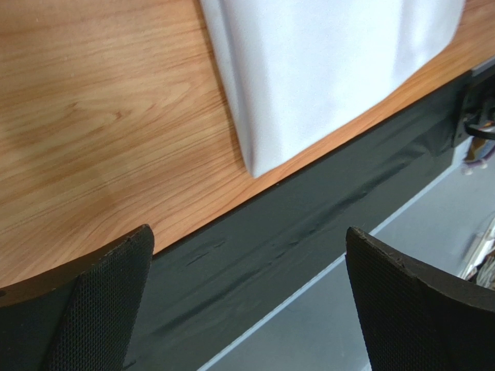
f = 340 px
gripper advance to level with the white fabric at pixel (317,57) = 4 inches
